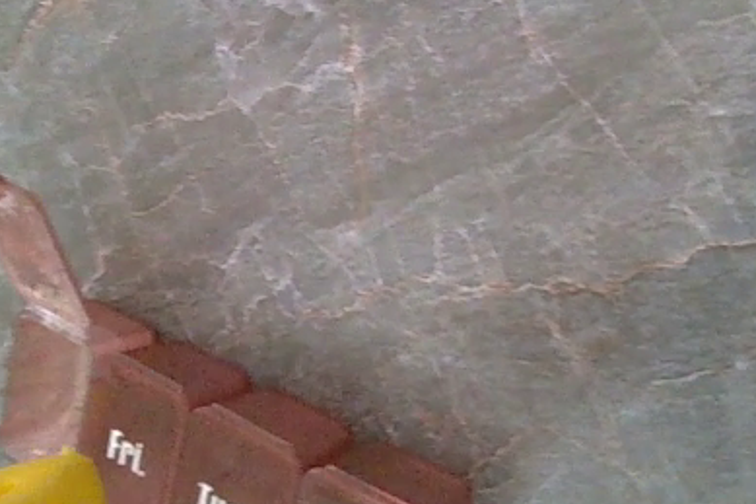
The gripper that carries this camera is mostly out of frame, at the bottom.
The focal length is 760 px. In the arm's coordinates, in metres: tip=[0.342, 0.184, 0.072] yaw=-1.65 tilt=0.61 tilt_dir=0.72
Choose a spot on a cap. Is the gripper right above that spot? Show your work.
Cap: pixel (251, 446)
Where the gripper would land: (578, 384)
Offset right in the picture ≈ -0.058 m
Offset up in the picture ≈ -0.013 m
Picture right, in the arm's axes = (cos(yaw), sin(yaw)) = (cos(-1.65), sin(-1.65)) = (-0.079, -0.997)
Picture up, in the arm's axes = (-sin(yaw), cos(yaw)) = (0.997, -0.079)
Move = offset right · picture right + offset up · picture up = -0.058 · (-0.079, -0.997) + (-0.013) · (0.997, -0.079) = (-0.008, 0.059) m
Goal = tip + move = (0.342, 0.184) + (-0.008, 0.059) = (0.334, 0.243) m
Distance to move = √((-0.008)² + 0.059²) = 0.060 m
Lined up (within 0.02 m)? 0.060 ≥ 0.02, so no
